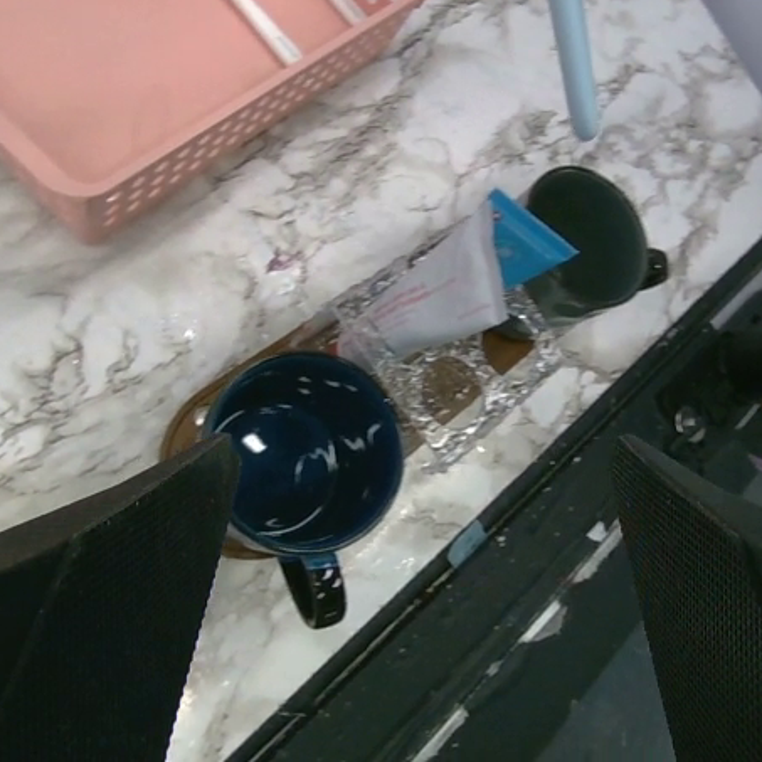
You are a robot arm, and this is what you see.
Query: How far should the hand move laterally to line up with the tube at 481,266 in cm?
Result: right: 1.8 cm
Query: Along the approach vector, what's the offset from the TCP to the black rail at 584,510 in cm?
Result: 14.8 cm
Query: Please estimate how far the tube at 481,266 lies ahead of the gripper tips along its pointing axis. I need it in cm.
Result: 11.7 cm
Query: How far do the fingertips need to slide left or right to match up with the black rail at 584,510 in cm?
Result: right: 10.3 cm
